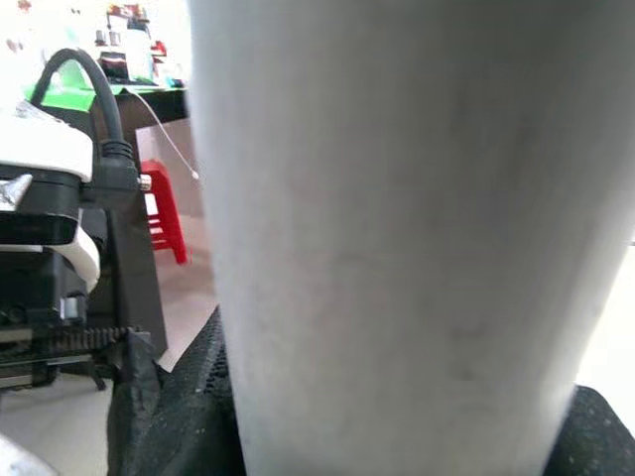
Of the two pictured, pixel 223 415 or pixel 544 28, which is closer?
pixel 544 28

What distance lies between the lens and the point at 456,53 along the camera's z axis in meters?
0.037

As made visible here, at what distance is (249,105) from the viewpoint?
0.146 feet

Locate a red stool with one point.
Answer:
(163, 214)

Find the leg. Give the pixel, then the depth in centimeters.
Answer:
(397, 228), 4.4 centimeters

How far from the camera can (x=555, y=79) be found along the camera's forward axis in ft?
0.126

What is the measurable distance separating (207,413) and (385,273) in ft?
0.121

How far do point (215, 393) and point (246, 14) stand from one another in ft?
0.176

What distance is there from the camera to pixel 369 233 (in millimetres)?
45

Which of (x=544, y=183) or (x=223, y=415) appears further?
(x=223, y=415)

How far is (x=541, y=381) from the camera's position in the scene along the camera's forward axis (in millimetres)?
56

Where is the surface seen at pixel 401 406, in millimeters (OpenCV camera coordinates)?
(11, 23, 55)

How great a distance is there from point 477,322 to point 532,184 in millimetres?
17

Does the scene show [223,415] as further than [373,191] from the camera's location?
Yes

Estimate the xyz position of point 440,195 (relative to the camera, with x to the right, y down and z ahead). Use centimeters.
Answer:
(1.3, -0.4, 4.2)

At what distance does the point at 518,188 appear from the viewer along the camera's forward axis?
0.138 ft

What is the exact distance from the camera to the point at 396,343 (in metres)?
0.050

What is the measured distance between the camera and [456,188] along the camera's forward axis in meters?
0.042
